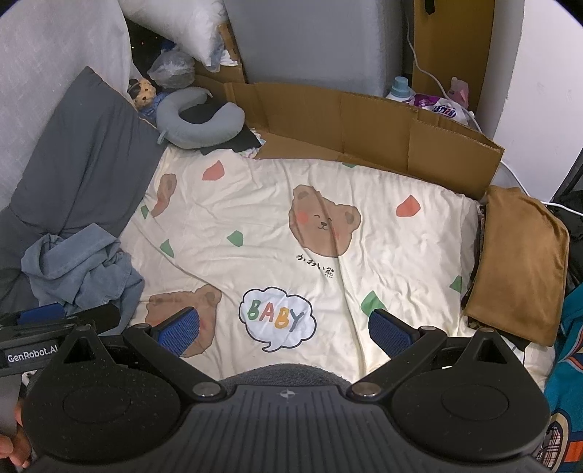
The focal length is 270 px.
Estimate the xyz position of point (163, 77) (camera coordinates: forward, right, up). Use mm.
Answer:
(709, -423, 562)

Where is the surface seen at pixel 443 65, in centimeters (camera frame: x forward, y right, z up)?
(63.1, 50.4, 58.7)

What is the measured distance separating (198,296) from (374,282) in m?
0.423

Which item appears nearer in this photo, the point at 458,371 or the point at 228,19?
the point at 458,371

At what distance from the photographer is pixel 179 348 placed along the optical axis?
0.099 m

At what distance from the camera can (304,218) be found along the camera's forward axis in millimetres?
699

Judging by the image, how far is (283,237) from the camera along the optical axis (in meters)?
0.682

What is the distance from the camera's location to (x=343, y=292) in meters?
0.579

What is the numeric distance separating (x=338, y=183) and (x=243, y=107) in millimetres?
462

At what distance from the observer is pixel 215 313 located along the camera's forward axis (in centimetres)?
60.9

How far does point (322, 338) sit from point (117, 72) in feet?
3.302

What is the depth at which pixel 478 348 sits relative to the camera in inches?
2.43

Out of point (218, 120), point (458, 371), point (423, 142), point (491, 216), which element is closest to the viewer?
point (458, 371)

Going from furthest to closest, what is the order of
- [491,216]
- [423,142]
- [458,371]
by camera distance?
1. [423,142]
2. [491,216]
3. [458,371]

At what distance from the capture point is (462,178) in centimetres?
59.5

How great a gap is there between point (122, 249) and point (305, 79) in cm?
78.8

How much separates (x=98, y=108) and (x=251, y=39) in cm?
52.0

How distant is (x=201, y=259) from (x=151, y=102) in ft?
2.041

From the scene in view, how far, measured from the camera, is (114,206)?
0.743 m

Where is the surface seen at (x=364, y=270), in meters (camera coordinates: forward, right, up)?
(0.595, 0.170, -0.058)

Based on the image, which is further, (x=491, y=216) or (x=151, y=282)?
(x=151, y=282)

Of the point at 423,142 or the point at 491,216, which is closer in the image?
the point at 491,216

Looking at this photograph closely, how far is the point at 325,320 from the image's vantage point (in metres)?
0.554
